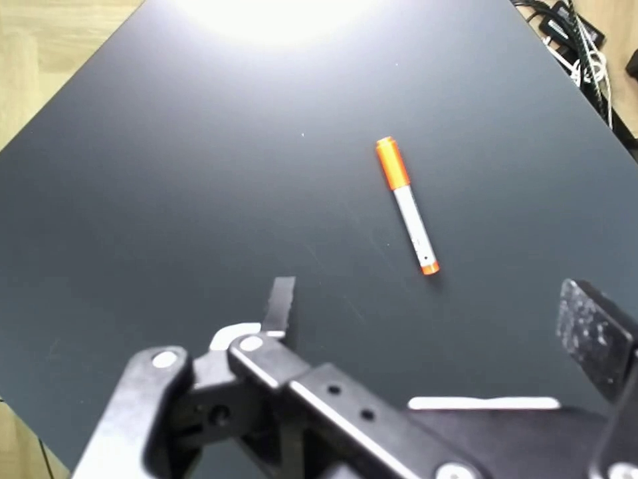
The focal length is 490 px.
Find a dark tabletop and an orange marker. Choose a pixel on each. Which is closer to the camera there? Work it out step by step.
Dark tabletop: at (177, 219), depth ≈ 51.8 cm
Orange marker: at (407, 206), depth ≈ 47.1 cm
Comparison: 47.1 < 51.8
Closer: orange marker
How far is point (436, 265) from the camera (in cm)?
48.2
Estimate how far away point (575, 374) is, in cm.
50.2
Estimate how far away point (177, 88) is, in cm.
49.4
